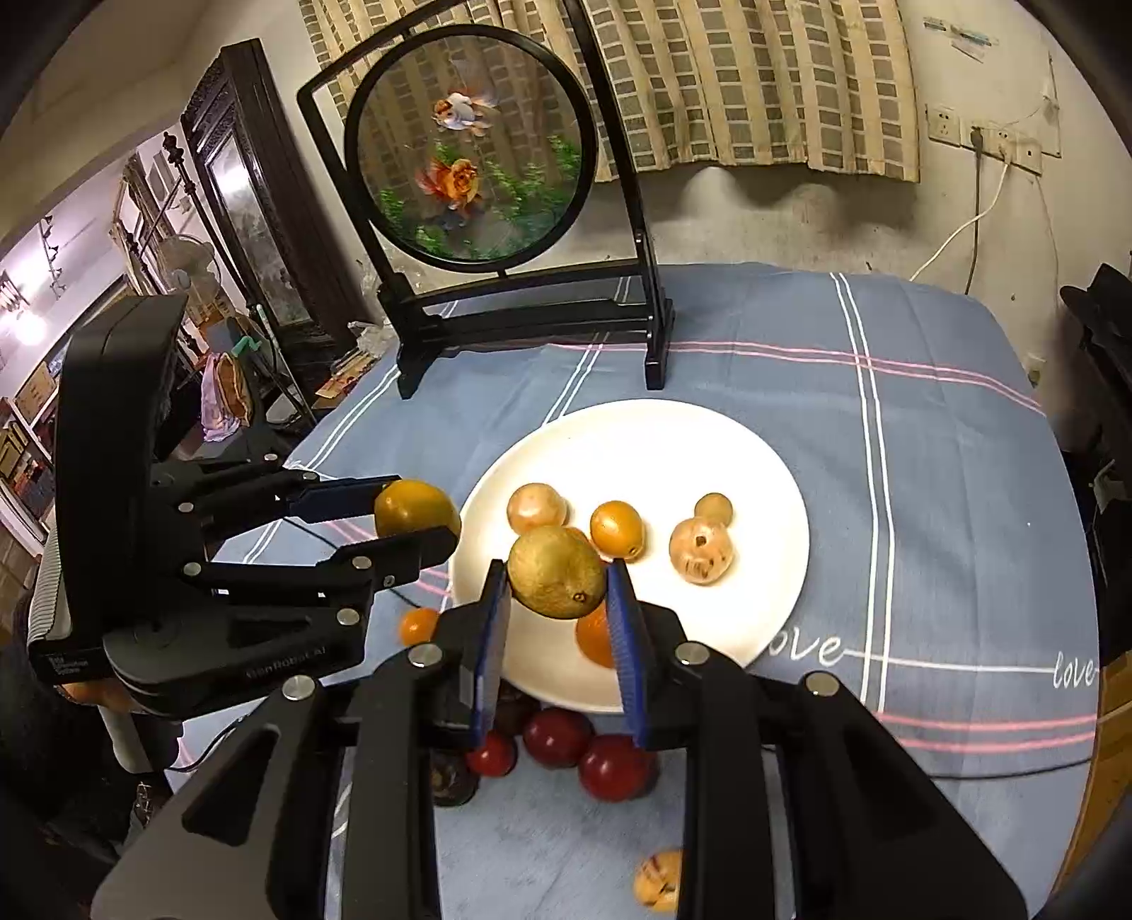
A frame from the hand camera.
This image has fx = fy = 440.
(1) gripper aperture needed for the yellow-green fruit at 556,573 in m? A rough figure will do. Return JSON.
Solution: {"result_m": 0.03}
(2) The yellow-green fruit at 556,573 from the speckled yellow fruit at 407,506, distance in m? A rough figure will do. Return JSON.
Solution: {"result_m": 0.09}
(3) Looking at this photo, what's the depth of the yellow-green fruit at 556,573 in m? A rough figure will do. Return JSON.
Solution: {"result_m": 0.11}
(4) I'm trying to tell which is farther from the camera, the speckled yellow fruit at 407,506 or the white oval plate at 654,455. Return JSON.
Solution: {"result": "white oval plate"}
